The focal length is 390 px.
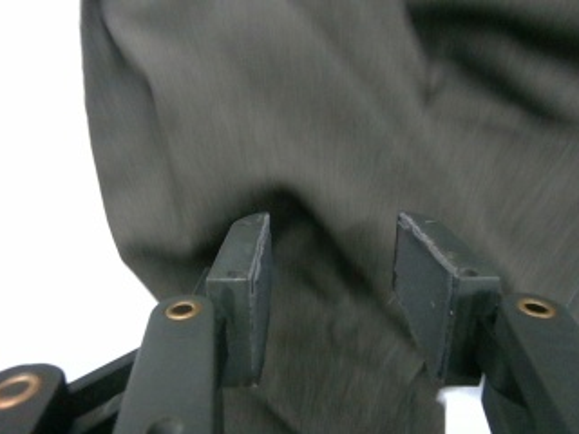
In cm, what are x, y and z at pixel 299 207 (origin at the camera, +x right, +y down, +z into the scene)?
(0.3, -0.3, 12.8)

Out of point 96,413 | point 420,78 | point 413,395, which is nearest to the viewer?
point 96,413

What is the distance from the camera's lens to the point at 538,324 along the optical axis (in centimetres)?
6.1

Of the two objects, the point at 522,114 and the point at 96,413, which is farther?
the point at 522,114

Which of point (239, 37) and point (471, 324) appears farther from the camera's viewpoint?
point (239, 37)

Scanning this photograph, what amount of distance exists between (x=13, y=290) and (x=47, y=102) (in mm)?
79

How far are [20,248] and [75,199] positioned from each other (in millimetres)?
26

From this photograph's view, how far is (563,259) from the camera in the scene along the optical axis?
0.449ft

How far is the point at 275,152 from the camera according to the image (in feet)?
0.405

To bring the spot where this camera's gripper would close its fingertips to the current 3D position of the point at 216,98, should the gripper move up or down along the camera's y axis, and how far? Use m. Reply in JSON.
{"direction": "up", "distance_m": 0.045}

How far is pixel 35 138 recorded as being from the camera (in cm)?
16.2

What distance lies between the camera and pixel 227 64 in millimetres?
132

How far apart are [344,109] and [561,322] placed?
95 mm

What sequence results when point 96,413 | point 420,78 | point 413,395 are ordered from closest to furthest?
point 96,413
point 413,395
point 420,78

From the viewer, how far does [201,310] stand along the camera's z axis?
0.221ft

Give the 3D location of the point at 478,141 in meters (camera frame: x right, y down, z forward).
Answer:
(0.073, -0.029, 0.148)

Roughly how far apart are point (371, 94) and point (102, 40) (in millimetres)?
106

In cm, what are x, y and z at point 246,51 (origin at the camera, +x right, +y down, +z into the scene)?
(-1.4, -5.6, 13.2)

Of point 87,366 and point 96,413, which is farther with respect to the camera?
point 87,366

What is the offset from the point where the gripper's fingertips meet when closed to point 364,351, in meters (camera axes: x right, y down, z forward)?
(0.008, 0.033, 0.003)

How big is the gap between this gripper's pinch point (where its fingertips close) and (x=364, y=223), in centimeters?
1.7

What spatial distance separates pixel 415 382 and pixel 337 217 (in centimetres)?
5.4

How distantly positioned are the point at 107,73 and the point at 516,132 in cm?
15.8

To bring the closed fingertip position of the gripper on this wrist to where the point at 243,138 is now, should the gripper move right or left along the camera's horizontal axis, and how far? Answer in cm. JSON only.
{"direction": "left", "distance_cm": 2.8}

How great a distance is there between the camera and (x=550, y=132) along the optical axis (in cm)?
14.7

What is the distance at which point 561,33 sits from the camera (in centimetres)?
14.5

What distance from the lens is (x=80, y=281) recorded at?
0.145 m
